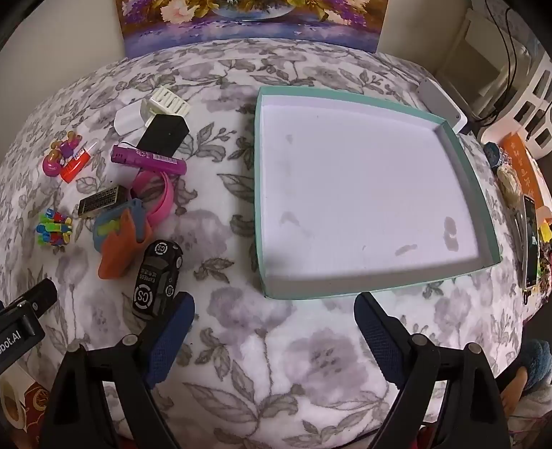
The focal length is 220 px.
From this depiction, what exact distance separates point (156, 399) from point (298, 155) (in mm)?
273

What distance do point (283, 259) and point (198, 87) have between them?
273 millimetres

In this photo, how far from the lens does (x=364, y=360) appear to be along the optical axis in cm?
15.1

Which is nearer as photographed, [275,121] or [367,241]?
[367,241]

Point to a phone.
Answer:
(530,239)

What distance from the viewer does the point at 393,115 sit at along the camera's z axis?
0.831 ft

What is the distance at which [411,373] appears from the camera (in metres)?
0.048

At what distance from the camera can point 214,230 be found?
0.189m

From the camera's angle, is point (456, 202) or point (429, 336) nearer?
point (429, 336)

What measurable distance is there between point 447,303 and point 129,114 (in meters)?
0.435

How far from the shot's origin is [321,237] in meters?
0.190

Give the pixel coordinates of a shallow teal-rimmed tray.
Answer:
[260, 188]

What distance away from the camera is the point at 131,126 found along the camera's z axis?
0.223m

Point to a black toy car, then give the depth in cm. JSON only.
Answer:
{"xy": [157, 279], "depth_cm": 14.7}

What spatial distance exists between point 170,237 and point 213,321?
0.084 metres

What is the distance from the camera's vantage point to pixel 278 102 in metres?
0.244

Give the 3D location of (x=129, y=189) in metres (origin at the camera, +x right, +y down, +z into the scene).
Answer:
(-0.145, -0.036, 0.183)

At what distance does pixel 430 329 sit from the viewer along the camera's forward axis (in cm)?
16.2

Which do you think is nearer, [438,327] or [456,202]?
[438,327]

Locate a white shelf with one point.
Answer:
(539, 106)

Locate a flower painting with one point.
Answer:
(252, 13)

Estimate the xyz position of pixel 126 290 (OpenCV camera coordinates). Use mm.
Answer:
(-137, 59, 162)

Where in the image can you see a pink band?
(158, 196)
